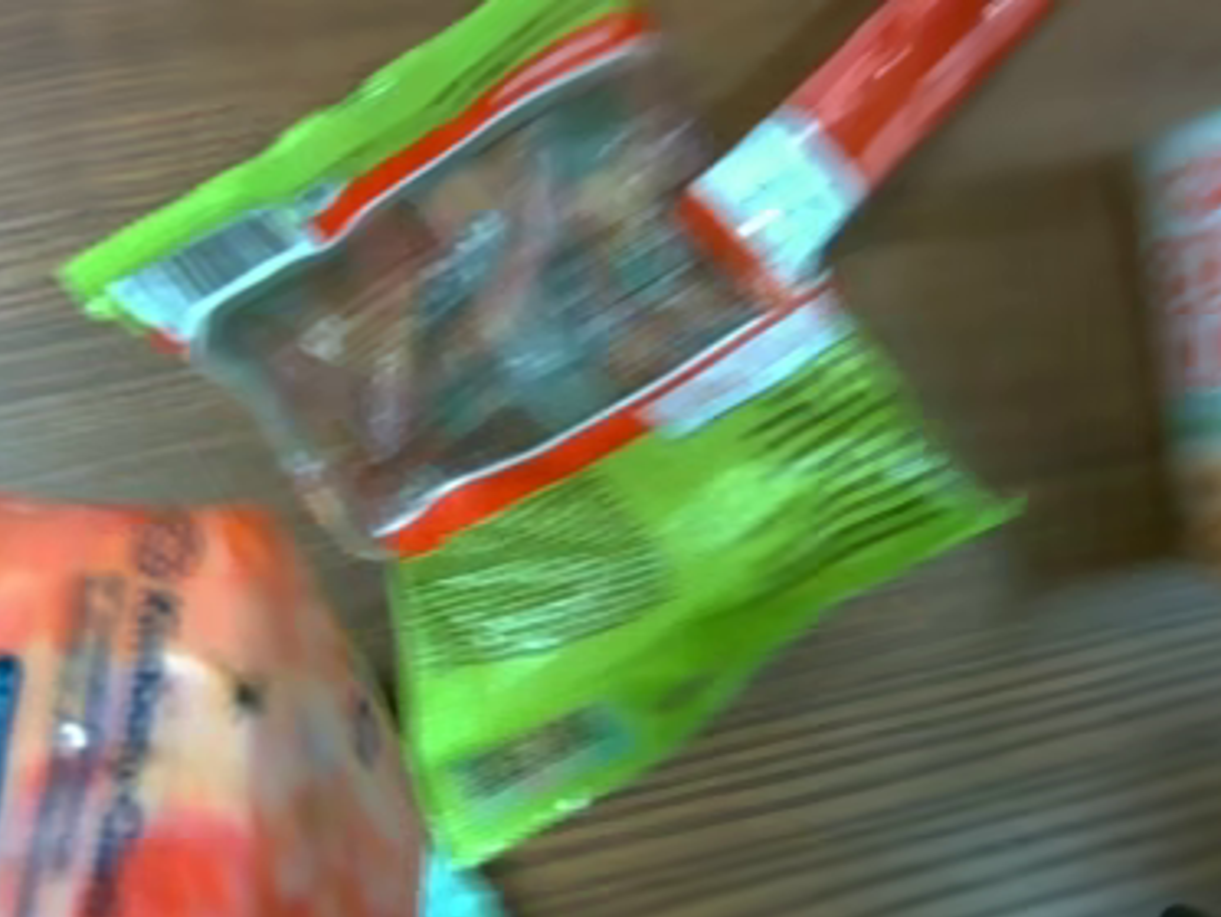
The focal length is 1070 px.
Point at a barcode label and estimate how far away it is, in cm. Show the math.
Location: (198, 276)
Opposite edges: (138, 318), (301, 234)
Size in pixels = sqrt((301 - 138)^2 + (318 - 234)^2) = 183 px
Actual size: about 3.7 cm
Distance = focal length * actual size / size in pixels = 1070 * 3.7 / 183 = 21.6 cm
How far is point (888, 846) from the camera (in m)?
0.27
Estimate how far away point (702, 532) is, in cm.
22.5
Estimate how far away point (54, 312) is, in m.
0.23
